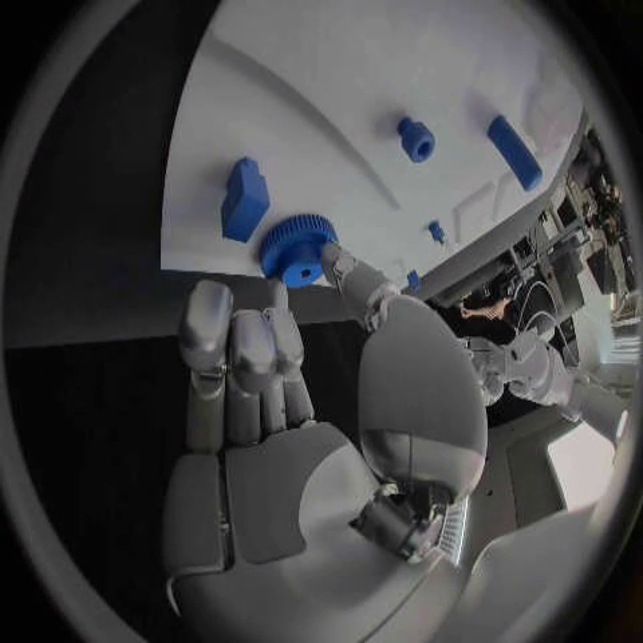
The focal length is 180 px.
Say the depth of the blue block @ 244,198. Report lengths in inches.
2.3 in
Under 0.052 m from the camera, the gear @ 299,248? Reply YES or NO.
NO
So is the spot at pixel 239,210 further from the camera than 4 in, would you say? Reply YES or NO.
NO
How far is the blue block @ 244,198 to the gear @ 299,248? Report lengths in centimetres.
6.2 cm
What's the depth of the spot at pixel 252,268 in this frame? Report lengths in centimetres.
14.3 cm
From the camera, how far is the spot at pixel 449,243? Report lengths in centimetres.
22.1 cm
